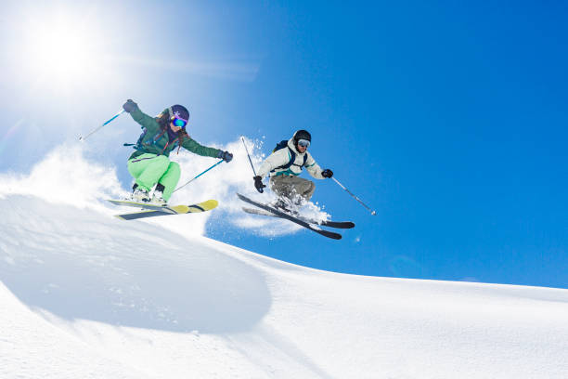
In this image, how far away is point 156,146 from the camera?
323 inches

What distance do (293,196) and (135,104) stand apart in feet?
14.6

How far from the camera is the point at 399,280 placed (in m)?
13.9

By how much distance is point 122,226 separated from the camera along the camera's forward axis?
9.83 metres

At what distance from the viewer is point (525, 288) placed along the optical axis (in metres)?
13.5

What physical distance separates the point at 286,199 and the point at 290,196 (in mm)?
124

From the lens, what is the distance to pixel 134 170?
822 centimetres

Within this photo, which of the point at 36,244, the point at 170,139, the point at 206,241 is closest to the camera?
the point at 36,244

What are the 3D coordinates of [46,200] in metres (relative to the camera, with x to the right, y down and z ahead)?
(-6.18, 0.28, 9.74)

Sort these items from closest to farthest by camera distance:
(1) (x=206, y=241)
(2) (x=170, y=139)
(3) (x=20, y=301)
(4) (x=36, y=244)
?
(3) (x=20, y=301) → (4) (x=36, y=244) → (2) (x=170, y=139) → (1) (x=206, y=241)

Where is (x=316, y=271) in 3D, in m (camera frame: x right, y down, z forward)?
(1.22, 3.03, 13.80)

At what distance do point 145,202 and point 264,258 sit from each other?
6.55 m

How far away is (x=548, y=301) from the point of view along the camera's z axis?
32.9 ft

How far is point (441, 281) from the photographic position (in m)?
14.2

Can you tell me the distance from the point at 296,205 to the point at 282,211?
16.0 inches

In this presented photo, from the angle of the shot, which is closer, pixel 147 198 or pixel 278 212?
pixel 147 198

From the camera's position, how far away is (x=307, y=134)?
31.4ft

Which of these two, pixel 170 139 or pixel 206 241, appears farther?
pixel 206 241

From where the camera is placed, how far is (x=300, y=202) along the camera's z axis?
32.8 feet

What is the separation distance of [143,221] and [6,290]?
6144 mm

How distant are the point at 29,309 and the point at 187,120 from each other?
5.01 m

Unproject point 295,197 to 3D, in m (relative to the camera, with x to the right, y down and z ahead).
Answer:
(0.31, 0.21, 9.96)

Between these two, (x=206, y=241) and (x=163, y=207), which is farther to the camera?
(x=206, y=241)
